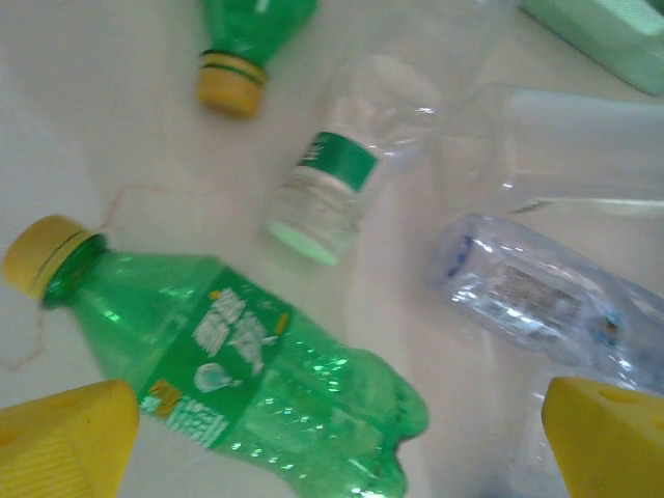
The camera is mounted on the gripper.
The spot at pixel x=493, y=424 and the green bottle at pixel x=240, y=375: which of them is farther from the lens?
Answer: spot at pixel x=493, y=424
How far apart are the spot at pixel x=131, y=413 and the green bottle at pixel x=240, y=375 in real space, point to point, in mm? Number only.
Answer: 41
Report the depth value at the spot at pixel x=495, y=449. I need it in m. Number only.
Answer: 0.215
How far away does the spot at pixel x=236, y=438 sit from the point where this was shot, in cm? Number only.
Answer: 13.2
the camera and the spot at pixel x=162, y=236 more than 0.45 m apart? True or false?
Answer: false
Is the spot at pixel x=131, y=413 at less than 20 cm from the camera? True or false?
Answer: true
